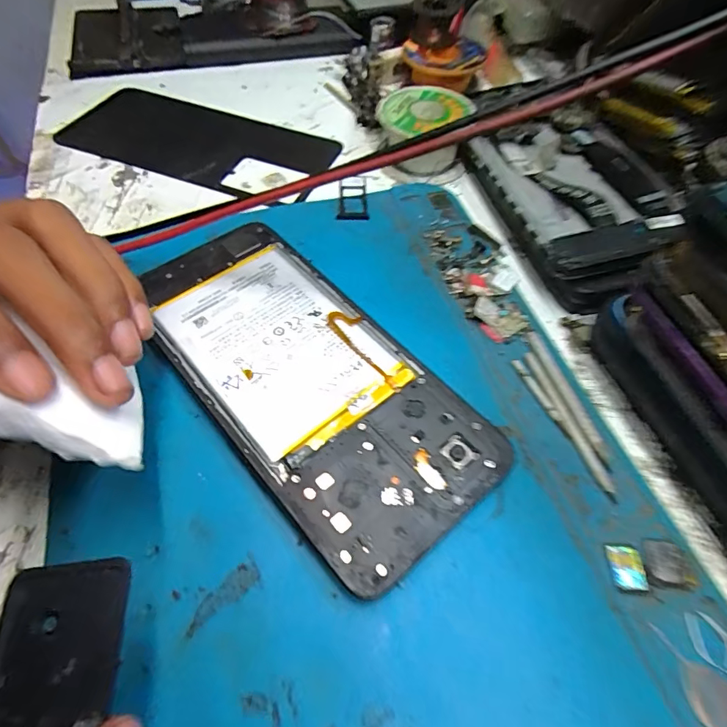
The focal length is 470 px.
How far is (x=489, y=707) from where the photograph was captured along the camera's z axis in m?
0.13

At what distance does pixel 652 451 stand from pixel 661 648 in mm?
66

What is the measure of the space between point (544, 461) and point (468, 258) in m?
0.10

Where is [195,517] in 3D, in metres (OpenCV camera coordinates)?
(-0.056, 0.051, 0.155)

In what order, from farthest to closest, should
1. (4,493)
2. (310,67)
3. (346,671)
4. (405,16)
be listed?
1. (310,67)
2. (405,16)
3. (4,493)
4. (346,671)

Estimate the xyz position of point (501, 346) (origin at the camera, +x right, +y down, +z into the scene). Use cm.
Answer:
(5.9, -0.7, 19.9)

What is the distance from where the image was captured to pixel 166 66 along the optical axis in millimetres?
333

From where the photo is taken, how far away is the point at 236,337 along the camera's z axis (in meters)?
0.19

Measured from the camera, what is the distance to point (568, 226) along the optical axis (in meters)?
0.21

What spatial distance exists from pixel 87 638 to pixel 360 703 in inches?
2.88

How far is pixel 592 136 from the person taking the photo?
246 mm

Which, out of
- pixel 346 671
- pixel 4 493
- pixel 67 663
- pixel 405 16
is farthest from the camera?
pixel 405 16

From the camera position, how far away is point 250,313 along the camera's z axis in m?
0.20

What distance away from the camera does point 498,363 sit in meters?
0.20

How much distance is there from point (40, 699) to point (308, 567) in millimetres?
71

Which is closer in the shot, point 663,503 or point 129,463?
point 129,463

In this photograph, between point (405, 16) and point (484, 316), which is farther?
point (405, 16)

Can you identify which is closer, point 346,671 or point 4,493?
point 346,671

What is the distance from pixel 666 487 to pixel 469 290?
10.8 cm

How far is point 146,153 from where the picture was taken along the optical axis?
267mm

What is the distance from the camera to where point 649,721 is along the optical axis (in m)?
0.13

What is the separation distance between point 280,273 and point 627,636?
0.18 metres

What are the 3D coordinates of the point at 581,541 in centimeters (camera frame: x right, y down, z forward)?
(7.2, 5.9, 15.5)
